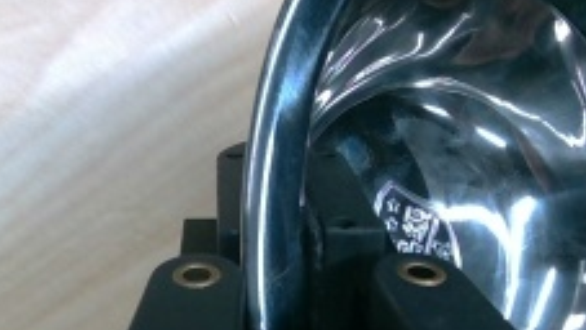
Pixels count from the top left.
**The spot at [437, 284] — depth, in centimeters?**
7.7 cm.

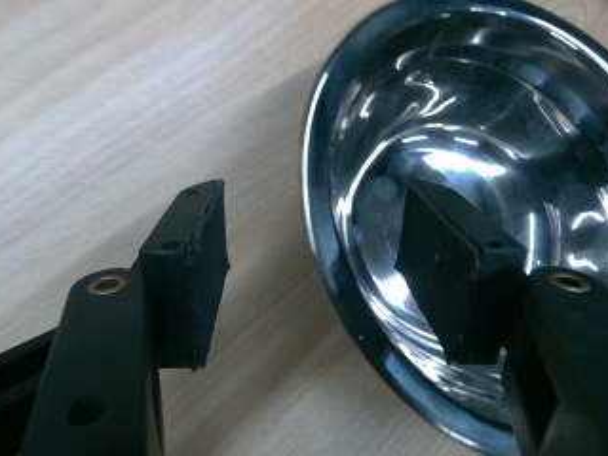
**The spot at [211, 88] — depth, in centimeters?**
14.9 cm.

